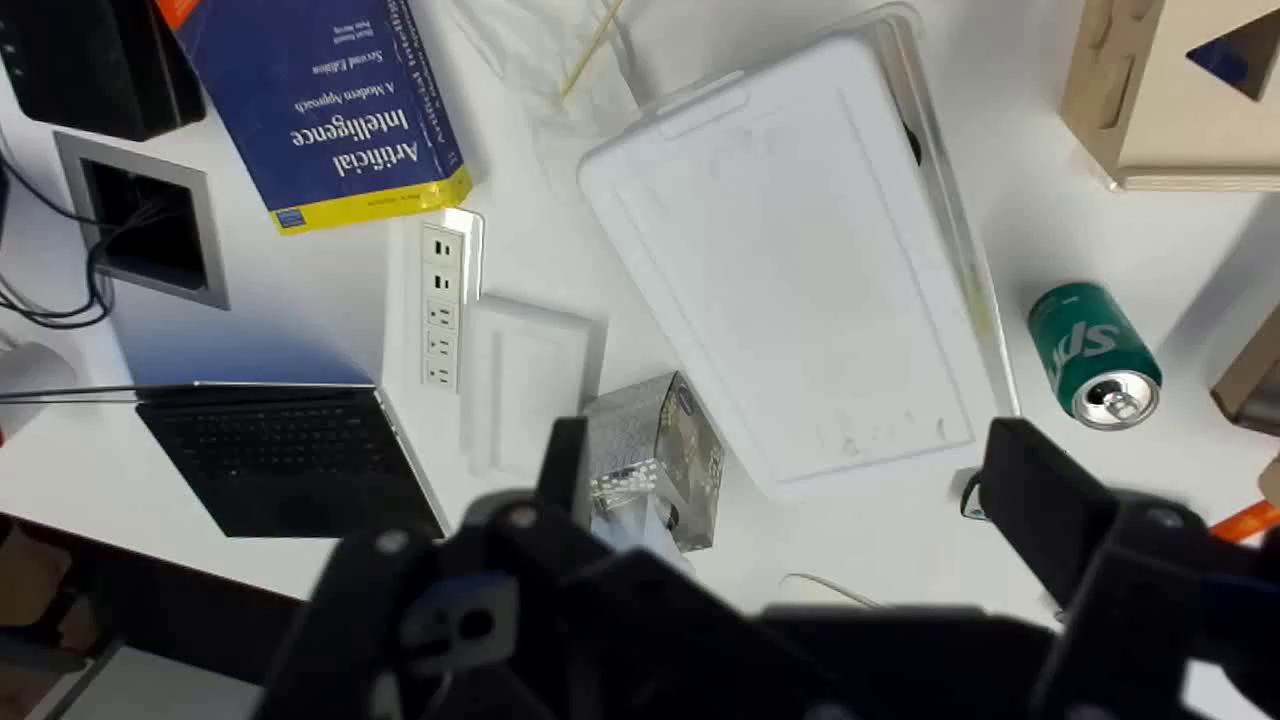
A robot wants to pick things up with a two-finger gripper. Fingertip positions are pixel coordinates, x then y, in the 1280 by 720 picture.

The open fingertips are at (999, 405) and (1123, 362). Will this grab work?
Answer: No

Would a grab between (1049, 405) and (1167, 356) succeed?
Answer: Yes

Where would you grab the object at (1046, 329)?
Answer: [[1039, 398], [1169, 350]]

